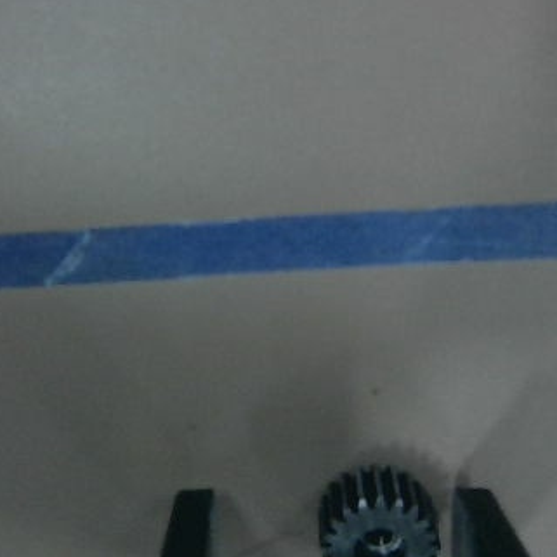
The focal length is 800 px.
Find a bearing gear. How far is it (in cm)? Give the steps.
Position in the image: (380, 533)
Edge pixels: (318, 530), (438, 530)
Size in the image = 438 - 318 = 120 px
Real size: about 2.2 cm
Distance = focal length * real size / size in the image = 800 * 2.2 / 120 = 14.7 cm
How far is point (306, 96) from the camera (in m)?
0.132
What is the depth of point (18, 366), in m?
0.148
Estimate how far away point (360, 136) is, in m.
0.134
